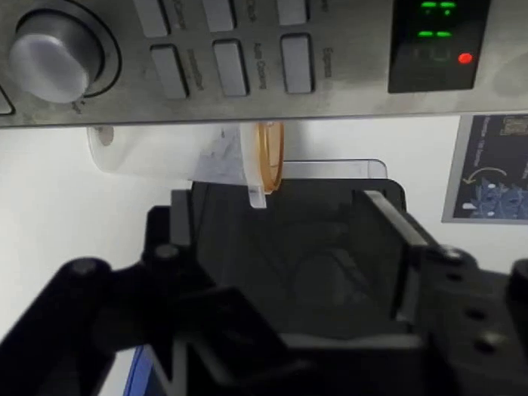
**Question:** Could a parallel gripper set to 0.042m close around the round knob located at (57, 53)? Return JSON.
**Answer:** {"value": true}

